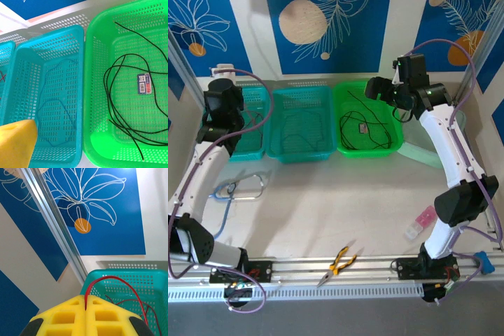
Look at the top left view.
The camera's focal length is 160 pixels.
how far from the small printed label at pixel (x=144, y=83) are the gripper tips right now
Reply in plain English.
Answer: 33 cm from the fingertips.
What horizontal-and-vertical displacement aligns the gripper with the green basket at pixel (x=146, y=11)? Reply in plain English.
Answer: It needs 10 cm to the right and 3 cm up.
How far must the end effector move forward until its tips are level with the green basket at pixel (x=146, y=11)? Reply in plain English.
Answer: 36 cm ahead.
